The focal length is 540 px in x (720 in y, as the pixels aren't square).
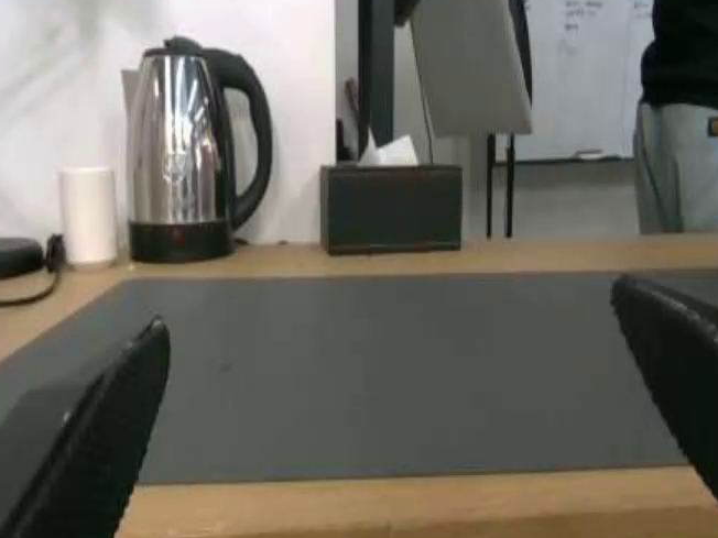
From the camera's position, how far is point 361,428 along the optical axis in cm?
28.6

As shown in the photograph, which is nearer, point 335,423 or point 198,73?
point 335,423

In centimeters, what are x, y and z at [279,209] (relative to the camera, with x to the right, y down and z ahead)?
(-12.9, -7.2, 87.5)

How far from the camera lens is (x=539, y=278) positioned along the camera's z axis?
2.017 feet

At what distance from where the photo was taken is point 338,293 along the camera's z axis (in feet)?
1.821

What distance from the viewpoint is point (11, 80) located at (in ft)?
2.678

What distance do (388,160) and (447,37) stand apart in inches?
49.53

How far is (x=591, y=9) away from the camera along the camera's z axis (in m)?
2.653

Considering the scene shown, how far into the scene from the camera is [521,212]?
308.2cm

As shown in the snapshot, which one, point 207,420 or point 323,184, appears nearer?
point 207,420

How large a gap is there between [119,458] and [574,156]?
2.963m

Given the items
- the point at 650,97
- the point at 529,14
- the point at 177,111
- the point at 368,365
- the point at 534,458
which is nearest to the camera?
the point at 534,458

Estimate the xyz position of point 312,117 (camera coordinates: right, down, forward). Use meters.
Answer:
(-0.074, -0.181, 0.856)

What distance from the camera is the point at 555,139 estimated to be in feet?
9.079

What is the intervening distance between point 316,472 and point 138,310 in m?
0.327

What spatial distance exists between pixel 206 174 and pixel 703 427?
0.705 metres

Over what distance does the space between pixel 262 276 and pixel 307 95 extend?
0.987 ft

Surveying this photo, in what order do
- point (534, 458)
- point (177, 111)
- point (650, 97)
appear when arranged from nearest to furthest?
point (534, 458) → point (177, 111) → point (650, 97)

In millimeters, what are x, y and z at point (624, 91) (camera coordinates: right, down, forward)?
(1332, -665, 2722)

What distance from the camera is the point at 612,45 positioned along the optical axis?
8.802 ft

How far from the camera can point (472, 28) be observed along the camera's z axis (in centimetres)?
182.4

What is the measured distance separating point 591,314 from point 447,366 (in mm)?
188
